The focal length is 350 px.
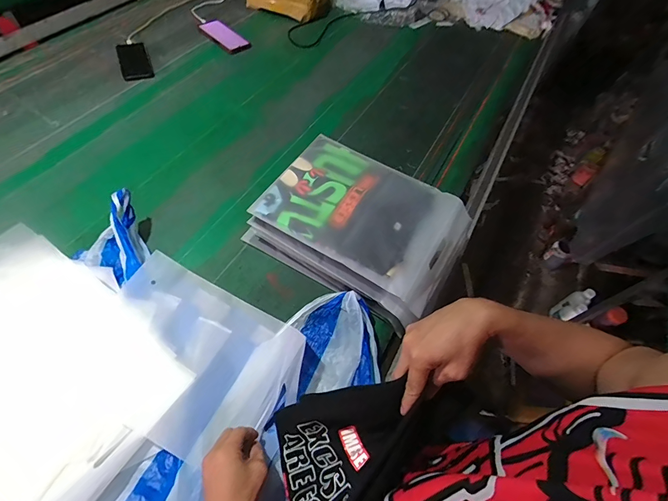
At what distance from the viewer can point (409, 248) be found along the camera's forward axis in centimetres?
59.6

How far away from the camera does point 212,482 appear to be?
16.89 inches

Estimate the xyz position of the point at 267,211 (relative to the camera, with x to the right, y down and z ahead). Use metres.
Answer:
(-0.120, -0.070, 0.636)

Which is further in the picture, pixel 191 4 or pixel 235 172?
pixel 191 4

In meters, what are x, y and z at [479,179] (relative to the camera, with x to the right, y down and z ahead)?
(0.357, -0.176, 0.869)

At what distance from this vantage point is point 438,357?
0.38 m

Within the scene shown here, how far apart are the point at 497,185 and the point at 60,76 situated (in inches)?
83.91

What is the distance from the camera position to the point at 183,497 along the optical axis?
48.3 centimetres

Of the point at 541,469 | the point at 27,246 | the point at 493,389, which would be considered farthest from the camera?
the point at 493,389

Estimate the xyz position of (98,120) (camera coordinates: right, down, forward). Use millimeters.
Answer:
(-579, -320, 869)

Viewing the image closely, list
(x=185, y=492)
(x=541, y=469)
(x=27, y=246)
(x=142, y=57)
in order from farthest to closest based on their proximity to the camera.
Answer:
(x=142, y=57)
(x=27, y=246)
(x=185, y=492)
(x=541, y=469)

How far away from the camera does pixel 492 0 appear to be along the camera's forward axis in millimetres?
1269

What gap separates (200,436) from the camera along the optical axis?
527 millimetres

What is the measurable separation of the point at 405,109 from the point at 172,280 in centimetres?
67.0

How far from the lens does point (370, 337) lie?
2.031ft

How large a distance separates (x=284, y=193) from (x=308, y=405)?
368 mm

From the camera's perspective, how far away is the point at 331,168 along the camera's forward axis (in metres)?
0.68

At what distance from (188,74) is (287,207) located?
57.2cm

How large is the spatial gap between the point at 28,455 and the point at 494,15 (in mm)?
1688

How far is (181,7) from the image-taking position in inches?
45.69

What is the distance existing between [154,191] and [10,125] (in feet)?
1.36

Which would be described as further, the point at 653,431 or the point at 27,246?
the point at 27,246

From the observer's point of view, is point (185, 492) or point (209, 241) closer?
point (185, 492)
